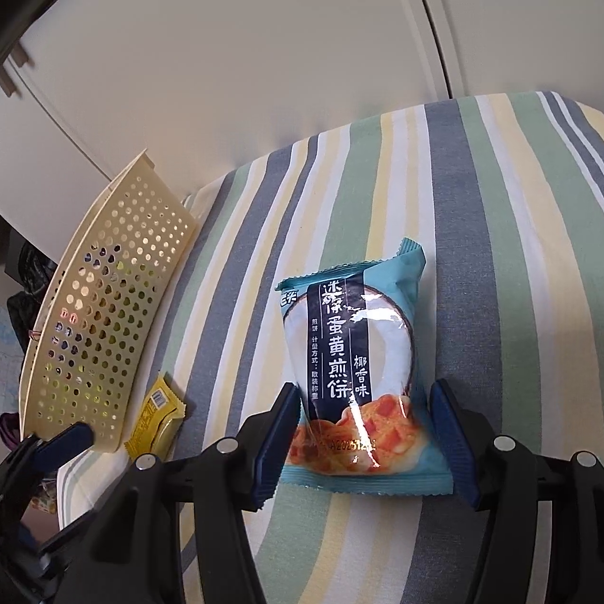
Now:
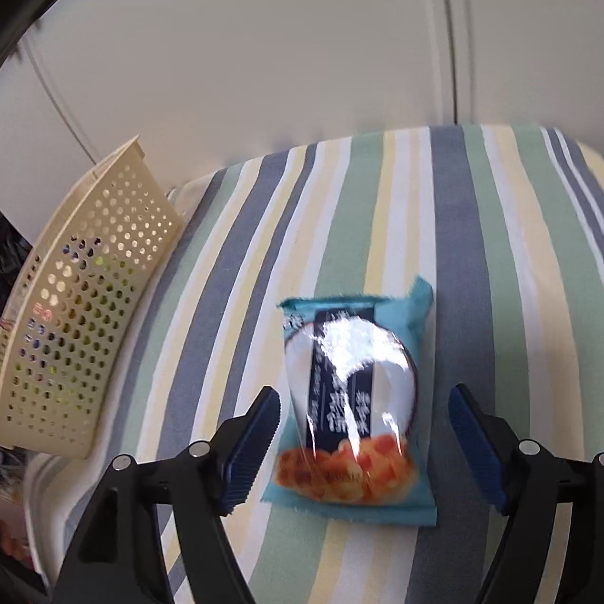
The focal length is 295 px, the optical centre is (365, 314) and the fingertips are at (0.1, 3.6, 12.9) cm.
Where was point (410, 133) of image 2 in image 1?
[406, 112]
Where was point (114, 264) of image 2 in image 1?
[134, 268]
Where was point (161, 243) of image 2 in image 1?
[179, 246]
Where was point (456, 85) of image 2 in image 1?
[443, 60]
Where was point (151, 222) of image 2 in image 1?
[168, 226]
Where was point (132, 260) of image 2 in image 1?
[152, 263]
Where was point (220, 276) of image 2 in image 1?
[232, 268]
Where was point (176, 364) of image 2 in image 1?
[194, 354]
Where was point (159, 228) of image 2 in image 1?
[175, 231]
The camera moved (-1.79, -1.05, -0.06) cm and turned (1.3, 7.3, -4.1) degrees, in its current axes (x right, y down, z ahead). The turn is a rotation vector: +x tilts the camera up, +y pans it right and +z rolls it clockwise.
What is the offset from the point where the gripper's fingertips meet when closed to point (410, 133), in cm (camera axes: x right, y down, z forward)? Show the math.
In image 1: (406, 112)
Lens distortion: too large to triangulate
Depth by eye ≈ 22.4 cm
Right of the camera ≈ 4.0 cm
Down from the camera ≈ -16.1 cm
From the fingertips = (right, down, depth) - fingertips = (4.0, -16.1, 22.4) - (0.1, 3.6, 12.9) = (3.9, -19.7, 9.5) cm
Would the fingertips close on that exact spot? no
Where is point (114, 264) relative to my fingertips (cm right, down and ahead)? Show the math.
In image 1: (134, 268)
Lens distortion: too large to triangulate
Depth by eye ≈ 16.7 cm
Right of the camera ≈ -19.9 cm
Down from the camera ≈ -3.9 cm
From the fingertips = (right, down, depth) - fingertips = (-19.9, -3.9, 16.7) - (0.1, 3.6, 12.9) = (-20.0, -7.5, 3.8) cm
Would the fingertips close on that exact spot? no
